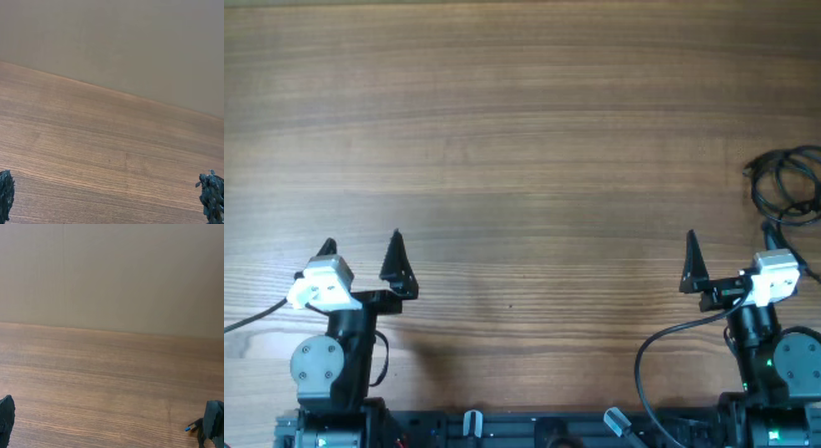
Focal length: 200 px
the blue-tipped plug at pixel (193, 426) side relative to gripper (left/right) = right
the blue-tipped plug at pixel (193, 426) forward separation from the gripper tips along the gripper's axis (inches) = 6.1
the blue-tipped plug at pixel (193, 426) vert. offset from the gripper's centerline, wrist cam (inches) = 7.4 down
